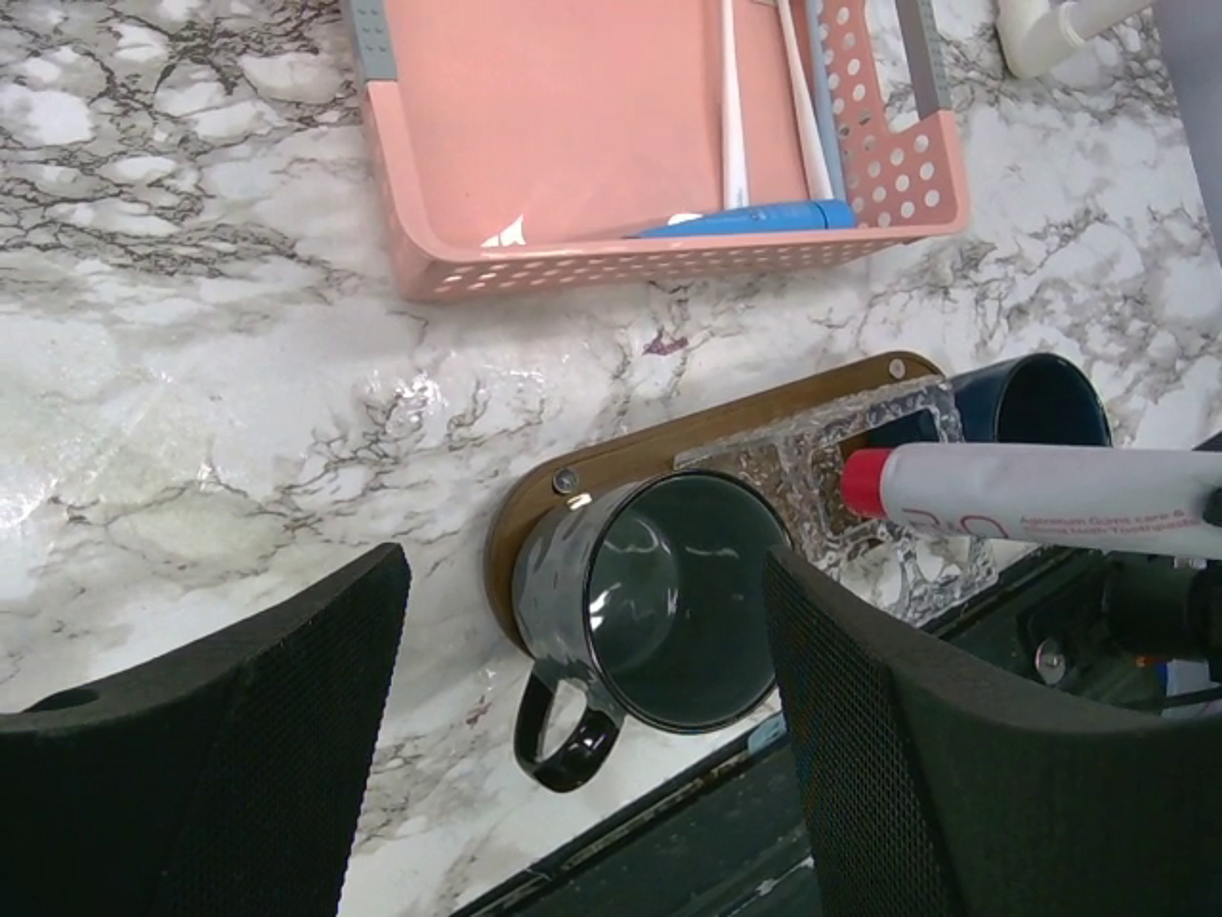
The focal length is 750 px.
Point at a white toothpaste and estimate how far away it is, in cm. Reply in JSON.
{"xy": [1138, 501], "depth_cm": 20.6}
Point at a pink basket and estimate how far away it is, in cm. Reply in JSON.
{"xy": [554, 125], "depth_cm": 37.3}
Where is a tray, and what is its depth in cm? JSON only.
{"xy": [634, 457], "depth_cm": 35.0}
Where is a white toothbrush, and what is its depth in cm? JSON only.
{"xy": [808, 132], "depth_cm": 43.5}
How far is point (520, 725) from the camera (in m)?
0.28
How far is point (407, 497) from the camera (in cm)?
32.9
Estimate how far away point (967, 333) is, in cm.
50.1
